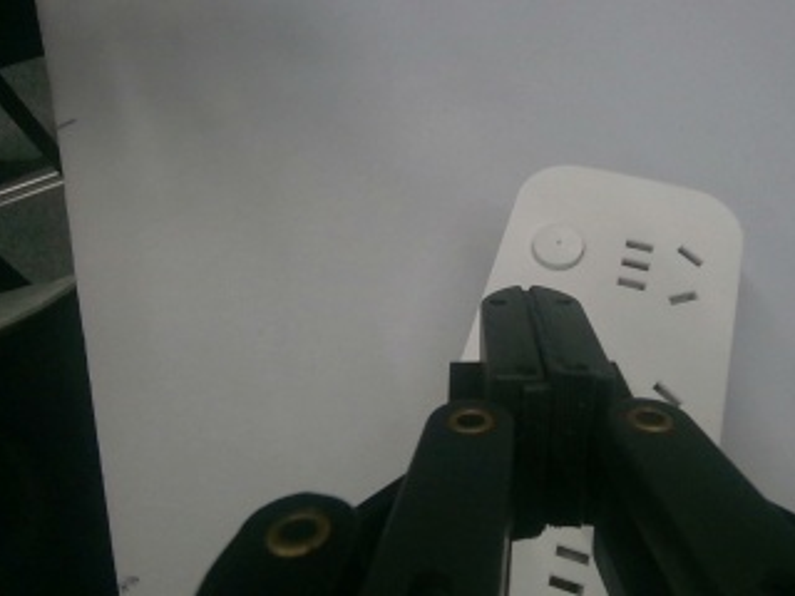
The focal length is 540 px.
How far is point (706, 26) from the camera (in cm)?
24.6
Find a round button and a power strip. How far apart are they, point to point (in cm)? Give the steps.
Round button: at (557, 242), depth: about 15.7 cm
Power strip: at (622, 242), depth: about 15.8 cm
Difference in the image plane: about 1.9 cm
Depth difference = 15.8 - 15.7 = 0.1 cm
Straight-line distance = sqrt(difference in the image plane^2 + depth difference^2) = sqrt(1.9^2 + 0.1^2) = 1.9 cm
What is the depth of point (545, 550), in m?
0.12
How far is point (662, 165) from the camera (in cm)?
21.1
